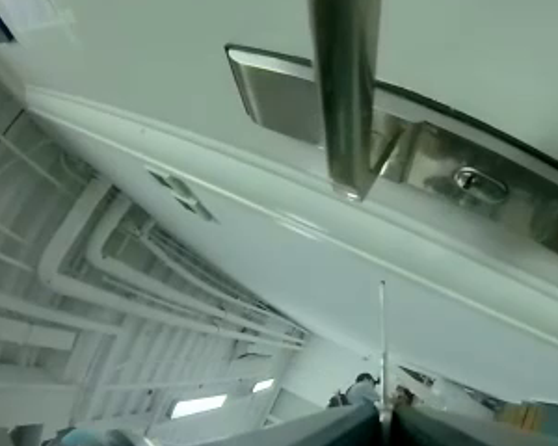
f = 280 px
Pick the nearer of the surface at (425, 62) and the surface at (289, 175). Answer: the surface at (425, 62)
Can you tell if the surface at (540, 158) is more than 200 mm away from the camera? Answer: no
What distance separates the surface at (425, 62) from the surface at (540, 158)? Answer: 84 mm
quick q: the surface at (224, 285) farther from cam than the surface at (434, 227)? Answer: yes
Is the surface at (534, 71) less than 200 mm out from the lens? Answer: yes
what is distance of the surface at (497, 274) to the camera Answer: 212 mm
